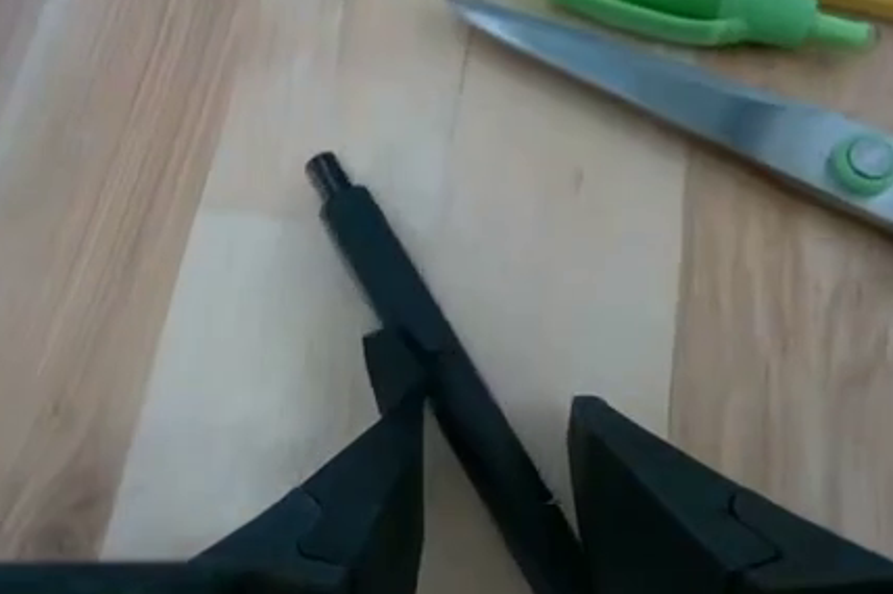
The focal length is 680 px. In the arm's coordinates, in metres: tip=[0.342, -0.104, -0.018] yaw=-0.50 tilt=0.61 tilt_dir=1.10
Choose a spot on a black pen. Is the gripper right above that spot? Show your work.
Black pen: at (428, 363)
Where the gripper would land: (505, 437)
Gap right in the picture ≈ -0.012 m
Gap up in the picture ≈ 0.011 m
Picture right, in the arm's axes = (cos(yaw), sin(yaw)) = (cos(-0.50), sin(-0.50)) = (0.878, -0.479)
Picture up, in the arm's axes = (-sin(yaw), cos(yaw)) = (0.479, 0.878)
Move = gap right × picture right + gap up × picture up = -0.012 × (0.878, -0.479) + 0.011 × (0.479, 0.878) = (-0.005, 0.015) m
Goal = tip + move = (0.342, -0.104) + (-0.005, 0.015) = (0.337, -0.089) m
Distance to move = √((-0.005)² + 0.015²) = 0.016 m
Lined up (within 0.02 m)? 0.016 < 0.02, so yes
